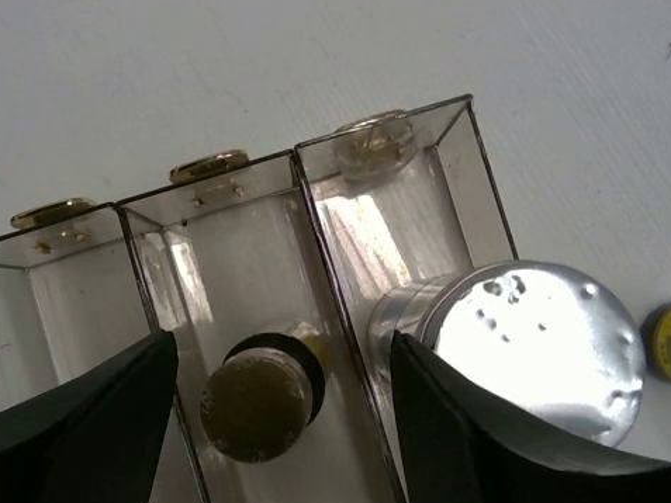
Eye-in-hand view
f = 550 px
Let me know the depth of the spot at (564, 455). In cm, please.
7.1
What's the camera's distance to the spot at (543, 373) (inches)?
5.7
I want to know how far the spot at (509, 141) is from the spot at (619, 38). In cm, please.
8.4
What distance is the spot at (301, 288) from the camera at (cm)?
29.5
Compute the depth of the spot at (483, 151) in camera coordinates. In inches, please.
9.6
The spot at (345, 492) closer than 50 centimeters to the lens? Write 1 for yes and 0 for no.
1
